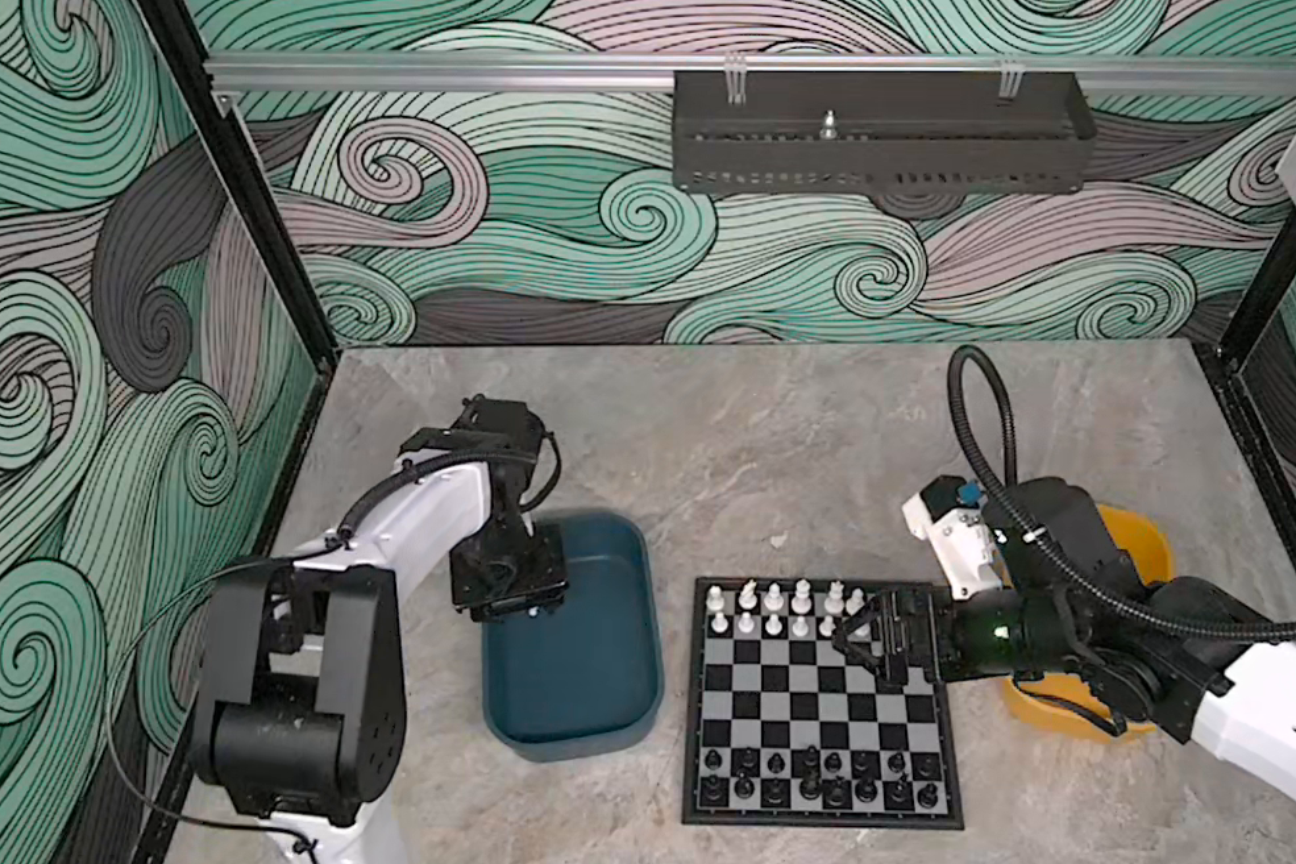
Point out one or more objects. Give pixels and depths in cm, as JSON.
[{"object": "black chess pieces group", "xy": [804, 776], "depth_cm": 85.0}]
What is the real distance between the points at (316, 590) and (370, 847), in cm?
16.3
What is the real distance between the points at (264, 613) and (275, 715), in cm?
5.4
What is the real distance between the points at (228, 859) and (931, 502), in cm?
68.4
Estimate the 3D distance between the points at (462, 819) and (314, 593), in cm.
41.3
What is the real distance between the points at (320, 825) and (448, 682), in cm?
42.0
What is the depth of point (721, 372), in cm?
123.6
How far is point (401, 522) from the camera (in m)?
0.59
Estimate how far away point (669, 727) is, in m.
0.92
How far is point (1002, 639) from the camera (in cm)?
64.3
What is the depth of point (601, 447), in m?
1.15
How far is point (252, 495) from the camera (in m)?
1.11
